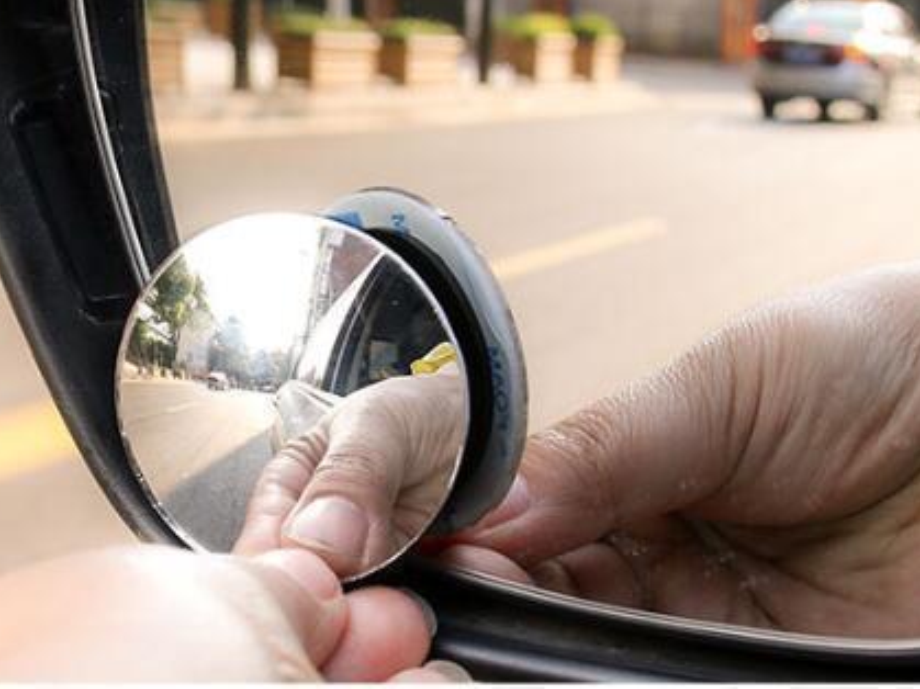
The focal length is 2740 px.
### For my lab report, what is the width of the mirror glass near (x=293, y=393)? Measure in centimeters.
5.1

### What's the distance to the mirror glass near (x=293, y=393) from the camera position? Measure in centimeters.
37.3

